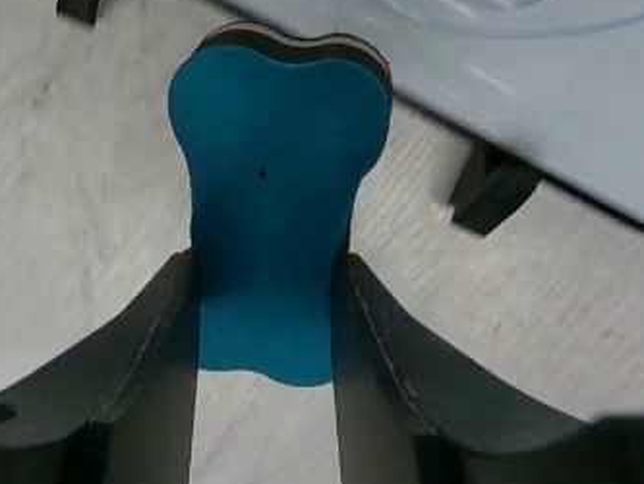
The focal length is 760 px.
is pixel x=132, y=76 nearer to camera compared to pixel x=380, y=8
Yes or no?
no

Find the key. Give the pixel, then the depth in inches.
not in view

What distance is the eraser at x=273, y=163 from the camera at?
~5 in

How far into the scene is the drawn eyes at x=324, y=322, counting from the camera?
no drawn eyes visible

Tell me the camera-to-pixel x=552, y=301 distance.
~11 in

